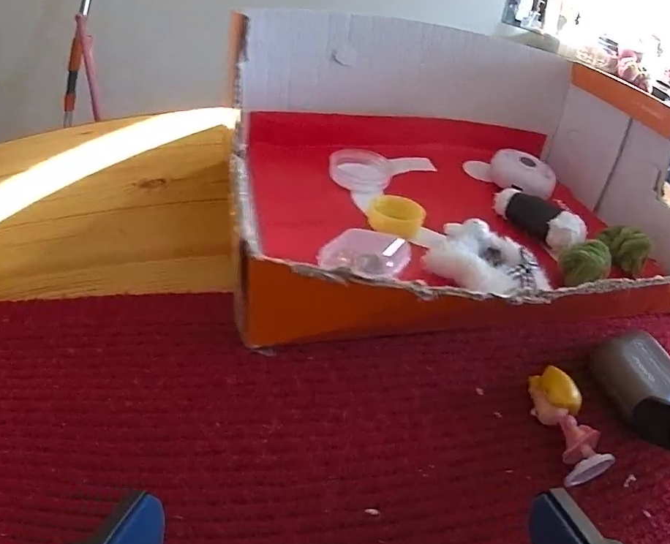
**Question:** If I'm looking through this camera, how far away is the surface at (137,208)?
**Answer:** About 26.2 centimetres.

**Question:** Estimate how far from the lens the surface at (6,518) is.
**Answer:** About 10.3 centimetres.

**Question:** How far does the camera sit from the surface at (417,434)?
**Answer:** About 15.0 centimetres.

